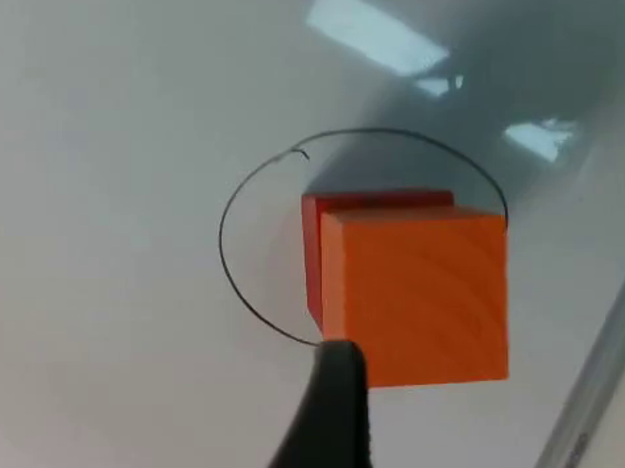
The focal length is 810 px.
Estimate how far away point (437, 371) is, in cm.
24.0
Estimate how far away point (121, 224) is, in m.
0.33
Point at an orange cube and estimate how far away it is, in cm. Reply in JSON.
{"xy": [414, 277], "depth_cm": 23.9}
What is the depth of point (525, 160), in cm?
34.3
